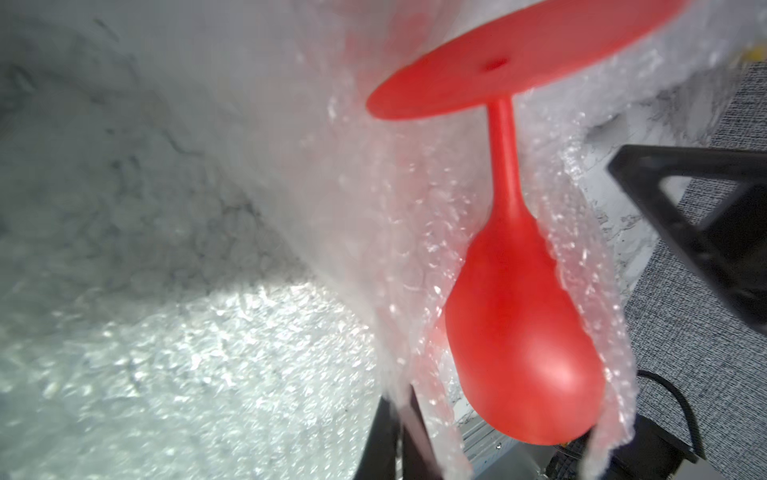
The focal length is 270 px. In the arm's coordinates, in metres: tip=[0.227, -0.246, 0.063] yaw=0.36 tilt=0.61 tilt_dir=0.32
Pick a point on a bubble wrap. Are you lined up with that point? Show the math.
Bubble wrap: pixel (187, 362)
Where the gripper would land if lowered vertically: (333, 312)
Gap right in the image ~ -0.058 m
Gap up in the image ~ 0.005 m, after correcting for the viewing angle (in raw pixels, the point is below the landing spot)
Image right, in the arm's axes = (cos(yaw), sin(yaw)) = (cos(0.36), sin(0.36)) = (0.936, 0.352)
Image up, in the arm's axes = (-sin(yaw), cos(yaw)) = (-0.352, 0.936)
Move = gap right * image right + gap up * image up = -0.058 * (0.936, 0.352) + 0.005 * (-0.352, 0.936) = (-0.056, -0.016) m
Target = tip + move = (0.227, -0.246) + (-0.056, -0.016) = (0.171, -0.262) m
Distance to move = sqrt((-0.056)**2 + (-0.016)**2) = 0.058 m
Lined up (within 0.02 m)? 0.058 >= 0.02, so no
